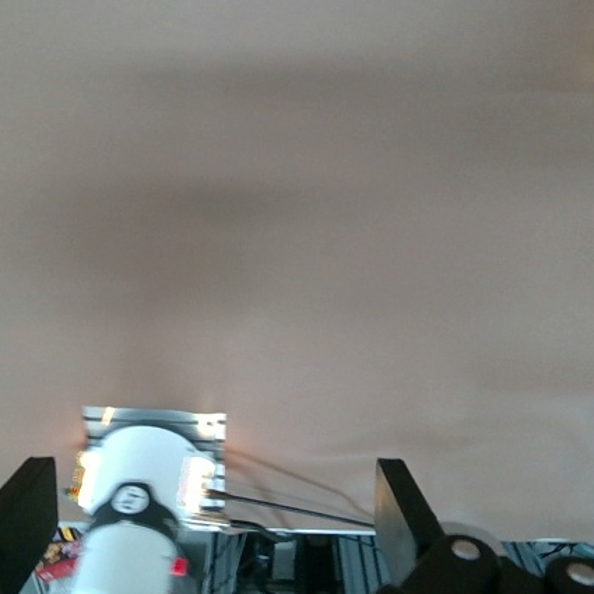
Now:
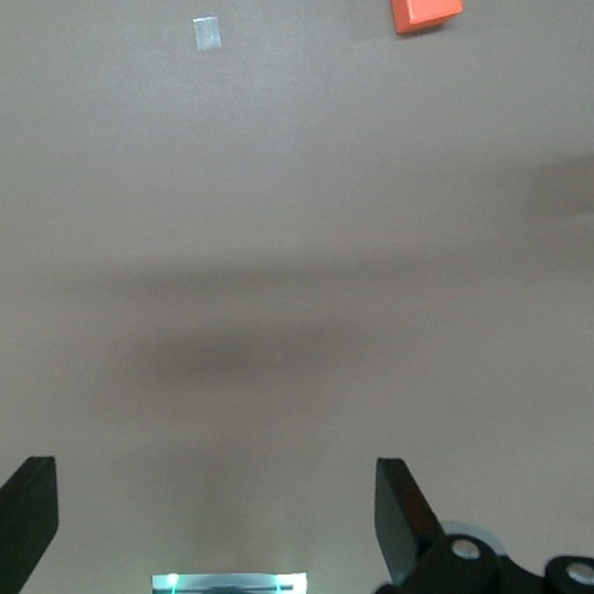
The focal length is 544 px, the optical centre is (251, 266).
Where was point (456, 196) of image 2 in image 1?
[400, 58]
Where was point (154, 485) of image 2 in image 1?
[79, 331]
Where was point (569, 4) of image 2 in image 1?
out of view
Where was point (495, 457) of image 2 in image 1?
[409, 327]
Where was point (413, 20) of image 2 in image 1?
out of view
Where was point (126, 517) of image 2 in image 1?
[54, 357]
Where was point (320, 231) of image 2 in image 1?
[245, 89]
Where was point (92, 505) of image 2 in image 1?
[21, 345]
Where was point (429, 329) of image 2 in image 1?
[356, 202]
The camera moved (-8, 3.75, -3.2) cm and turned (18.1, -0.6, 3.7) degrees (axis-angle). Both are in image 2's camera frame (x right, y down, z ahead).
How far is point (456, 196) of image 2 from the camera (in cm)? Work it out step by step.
Same point in image 1: (400, 58)
Lens distortion: small
Corrected for the turn = (400, 58) rotated by (-18.1, 0.6, -3.7) degrees = (388, 230)
Parallax in x = 388 - 456 = -68 px
Pixels from centre = 388 - 251 = 137 px
Depth = (focal length * move right - pixels from centre * move ahead) / parallax = (544 * (-8) - 137 * (-3.2)) / (-68) = (-4352 - (-438.4)) / (-68) = -3913.6 / (-68) = 57.6 cm
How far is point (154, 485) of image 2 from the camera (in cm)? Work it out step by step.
Same point in image 1: (79, 331)
Lens distortion: small
Corrected for the turn = (79, 331) rotated by (-18.1, 0.6, -3.7) degrees = (80, 530)
Parallax in x = 80 - 154 = -74 px
Pixels from centre = 80 - 251 = -171 px
Depth = (focal length * move right - pixels from centre * move ahead) / parallax = (544 * (-8) - (-171) * (-3.2)) / (-74) = (-4352 - 547.2) / (-74) = -4899.2 / (-74) = 66.2 cm
